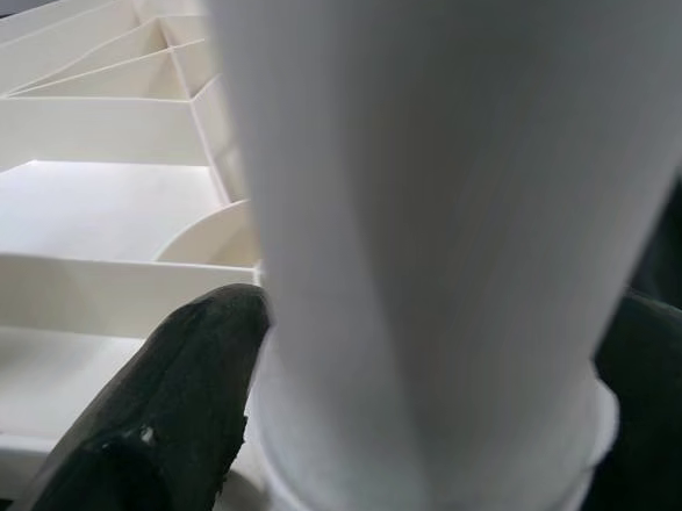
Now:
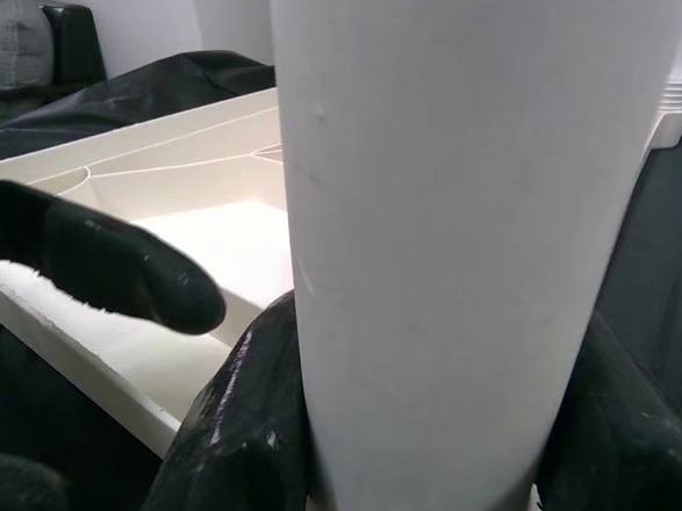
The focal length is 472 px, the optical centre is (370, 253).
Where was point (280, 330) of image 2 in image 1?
on the gripper
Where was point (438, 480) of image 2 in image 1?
out of view
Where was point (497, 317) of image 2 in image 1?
out of view
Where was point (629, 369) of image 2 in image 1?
on the gripper
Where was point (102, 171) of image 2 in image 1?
out of view
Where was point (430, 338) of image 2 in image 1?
out of view
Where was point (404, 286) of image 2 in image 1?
out of view
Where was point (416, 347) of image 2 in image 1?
out of view
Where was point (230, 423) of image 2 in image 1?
on the gripper
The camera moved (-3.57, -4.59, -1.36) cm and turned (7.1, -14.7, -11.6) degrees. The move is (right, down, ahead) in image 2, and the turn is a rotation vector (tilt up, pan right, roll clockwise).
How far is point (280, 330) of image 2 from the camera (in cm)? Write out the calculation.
Same point in image 1: it moves with the camera, so can't triangulate
Depth: about 6.8 cm
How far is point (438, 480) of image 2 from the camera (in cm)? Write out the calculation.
Same point in image 1: out of view, so can't triangulate
Depth: about 5.9 cm
